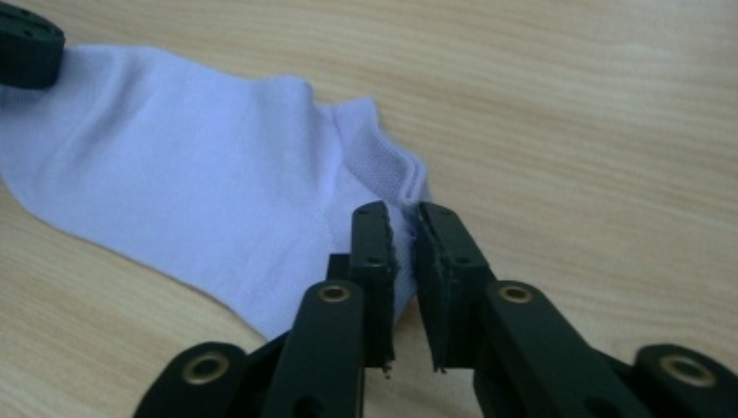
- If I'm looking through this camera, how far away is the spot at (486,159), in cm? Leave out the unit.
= 14.0
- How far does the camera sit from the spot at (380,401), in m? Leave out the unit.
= 0.107
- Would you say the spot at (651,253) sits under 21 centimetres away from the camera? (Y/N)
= Y
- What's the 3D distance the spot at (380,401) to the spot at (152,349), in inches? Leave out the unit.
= 2.8
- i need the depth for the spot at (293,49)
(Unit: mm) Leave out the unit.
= 167
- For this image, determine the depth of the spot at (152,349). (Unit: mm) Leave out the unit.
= 116
